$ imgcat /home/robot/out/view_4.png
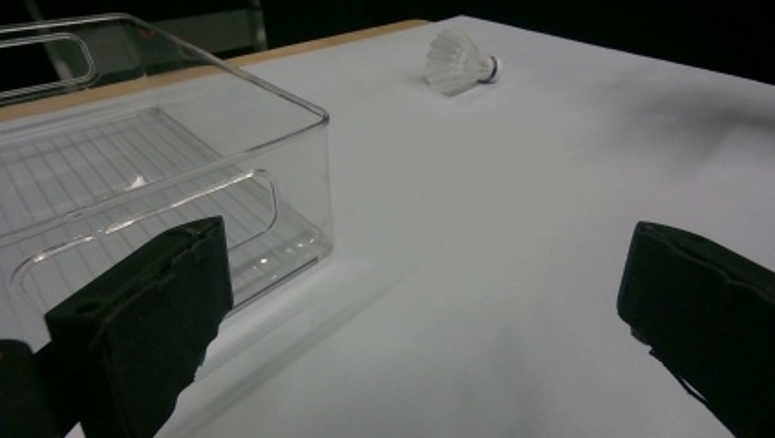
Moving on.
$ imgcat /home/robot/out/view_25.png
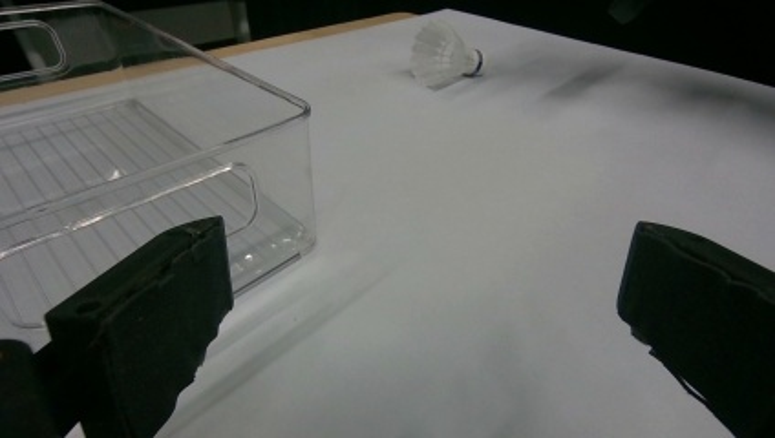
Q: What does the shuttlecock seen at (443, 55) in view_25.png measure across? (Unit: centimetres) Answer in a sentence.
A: Measured across, the shuttlecock seen at (443, 55) in view_25.png comes to 6.4 cm.
